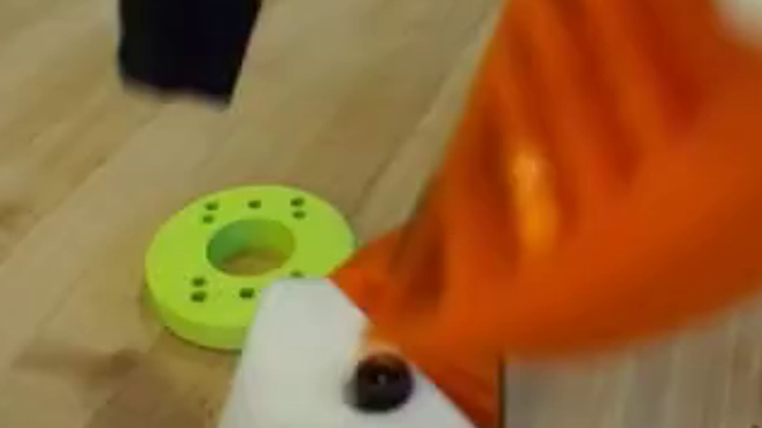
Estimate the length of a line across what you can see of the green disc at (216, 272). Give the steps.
Actual size ≈ 8.7 cm
Opposite edges: (159, 319), (311, 195)
Size in the image = sqrt((311 - 159)^2 + (319 - 195)^2) = 196 px
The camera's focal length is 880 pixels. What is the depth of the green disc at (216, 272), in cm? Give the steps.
Distance = focal length * actual size / size in the image = 880 * 8.7 / 196 = 39.1 cm
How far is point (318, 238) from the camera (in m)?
0.388
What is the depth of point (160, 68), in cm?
18.3
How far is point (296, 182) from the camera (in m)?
0.449
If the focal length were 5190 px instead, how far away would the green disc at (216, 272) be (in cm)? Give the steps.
Distance = focal length * actual size / size in the image = 5190 * 8.7 / 196 = 230.4 cm
